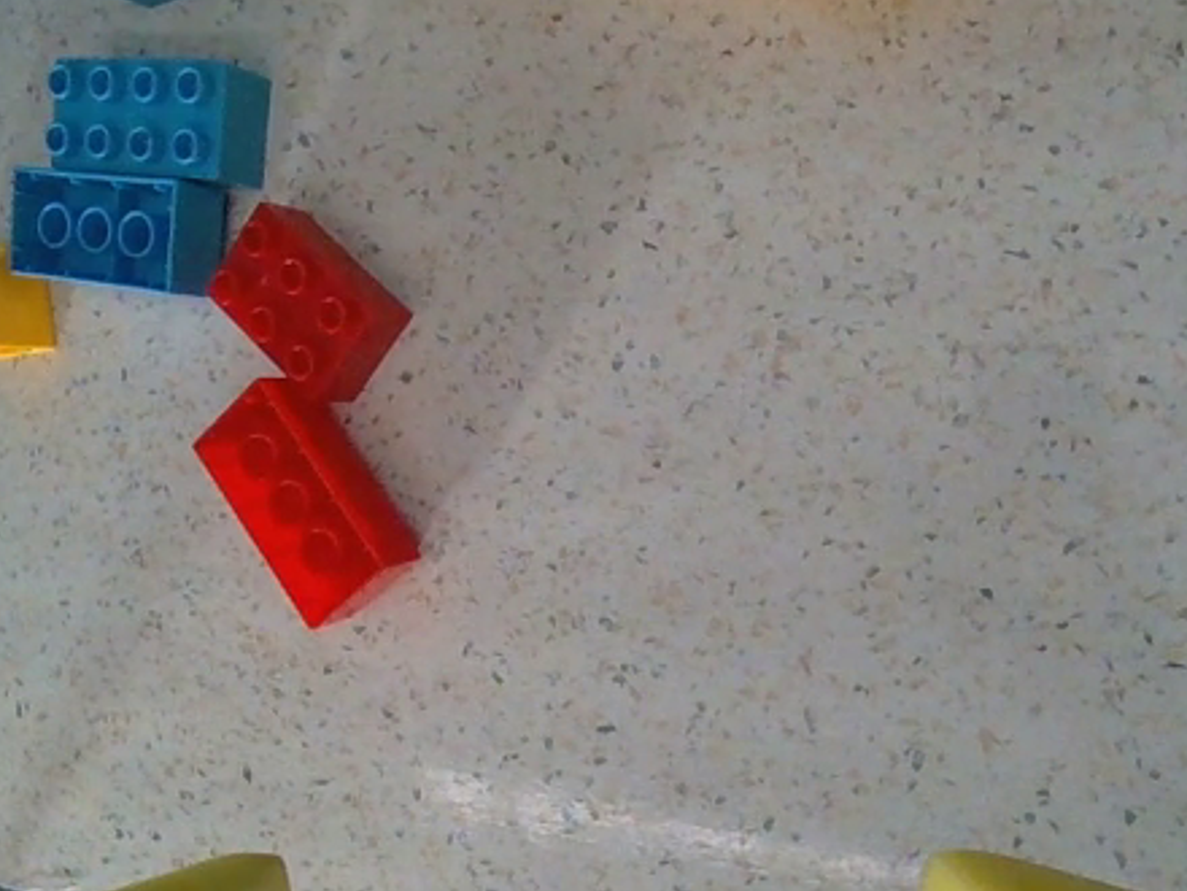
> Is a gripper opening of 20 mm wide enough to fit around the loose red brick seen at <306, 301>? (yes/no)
no
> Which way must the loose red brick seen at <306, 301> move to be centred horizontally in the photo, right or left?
right
